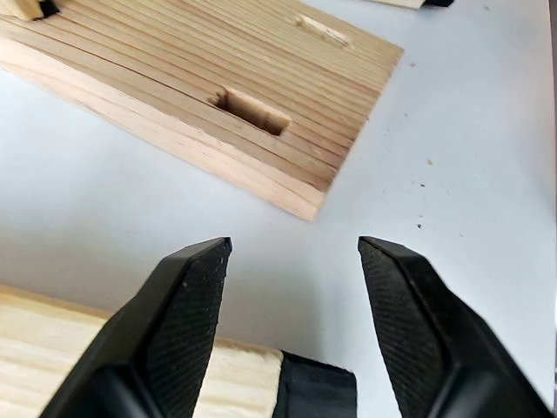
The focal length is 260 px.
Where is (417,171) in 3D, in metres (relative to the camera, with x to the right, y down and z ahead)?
(0.079, -0.034, 0.162)

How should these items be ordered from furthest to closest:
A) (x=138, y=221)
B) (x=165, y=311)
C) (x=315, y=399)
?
(x=138, y=221) → (x=315, y=399) → (x=165, y=311)

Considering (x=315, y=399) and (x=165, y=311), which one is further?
(x=315, y=399)

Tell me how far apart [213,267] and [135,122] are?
0.09m

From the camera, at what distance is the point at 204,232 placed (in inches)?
4.68

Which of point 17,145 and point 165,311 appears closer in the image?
point 165,311

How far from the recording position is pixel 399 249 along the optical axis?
82 millimetres

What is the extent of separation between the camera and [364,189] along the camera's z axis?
147 mm

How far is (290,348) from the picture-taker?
10.5cm

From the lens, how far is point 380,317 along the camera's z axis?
0.08 metres

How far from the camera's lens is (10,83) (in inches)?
5.36

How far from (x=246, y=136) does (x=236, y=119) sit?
0.034 ft

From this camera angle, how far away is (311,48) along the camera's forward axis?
0.16 meters

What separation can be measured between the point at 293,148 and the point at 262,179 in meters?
0.02

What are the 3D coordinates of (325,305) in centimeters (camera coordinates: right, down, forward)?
(1.6, 3.4, 11.4)

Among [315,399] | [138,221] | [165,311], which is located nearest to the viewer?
[165,311]

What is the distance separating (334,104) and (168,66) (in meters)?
0.08

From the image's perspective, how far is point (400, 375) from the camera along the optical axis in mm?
68

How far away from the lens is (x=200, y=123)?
4.52 inches

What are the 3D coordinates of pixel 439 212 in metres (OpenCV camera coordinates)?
(0.086, -0.008, 0.150)

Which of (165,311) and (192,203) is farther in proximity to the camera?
(192,203)

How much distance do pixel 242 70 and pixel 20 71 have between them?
11.5 cm
